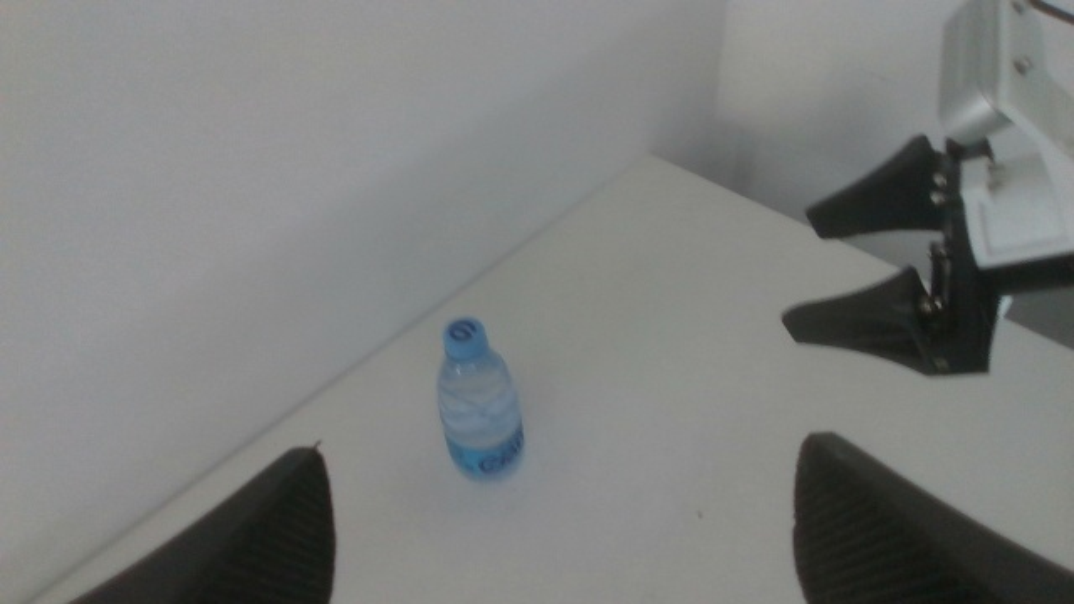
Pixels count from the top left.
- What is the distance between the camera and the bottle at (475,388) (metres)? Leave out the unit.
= 0.564
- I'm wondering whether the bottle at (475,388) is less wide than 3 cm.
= no
